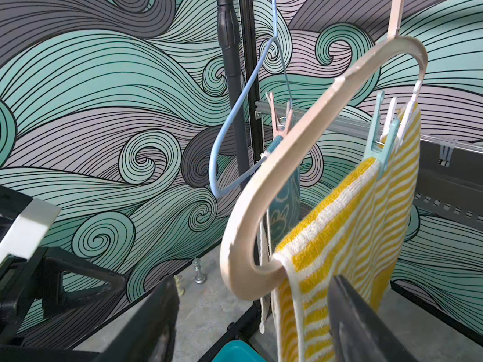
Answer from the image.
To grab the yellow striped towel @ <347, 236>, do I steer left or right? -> Right.
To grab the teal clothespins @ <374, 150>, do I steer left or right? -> Right.
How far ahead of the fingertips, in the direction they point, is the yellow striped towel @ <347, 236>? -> 0.076 m.
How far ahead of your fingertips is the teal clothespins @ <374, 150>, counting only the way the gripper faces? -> 0.141 m.
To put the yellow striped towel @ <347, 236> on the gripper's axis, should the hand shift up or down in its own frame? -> Down.
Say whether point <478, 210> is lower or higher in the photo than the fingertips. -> Higher.
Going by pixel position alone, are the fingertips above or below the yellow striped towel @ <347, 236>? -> Below.
